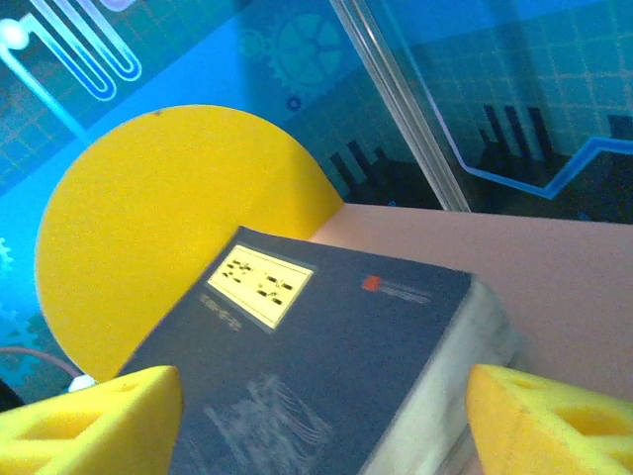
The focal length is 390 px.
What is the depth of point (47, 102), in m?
0.619
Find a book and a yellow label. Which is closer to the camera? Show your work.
Book: pixel (323, 358), depth ≈ 13.2 cm
Yellow label: pixel (260, 282), depth ≈ 19.5 cm
Depths: 13.2 < 19.5
Answer: book
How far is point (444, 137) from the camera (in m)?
0.738
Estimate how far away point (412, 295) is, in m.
0.123
